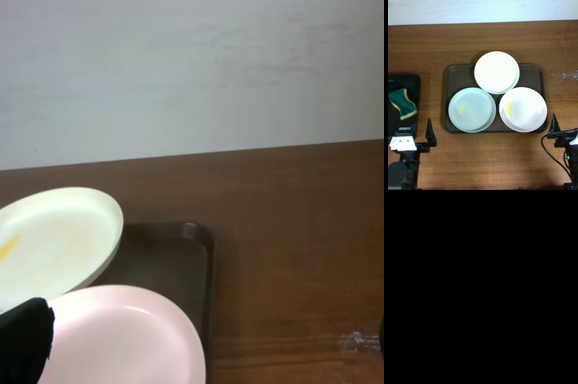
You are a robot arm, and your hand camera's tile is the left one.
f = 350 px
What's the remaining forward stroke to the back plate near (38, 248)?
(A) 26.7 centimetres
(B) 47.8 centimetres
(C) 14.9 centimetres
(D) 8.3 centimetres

A

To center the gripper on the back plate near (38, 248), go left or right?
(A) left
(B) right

A

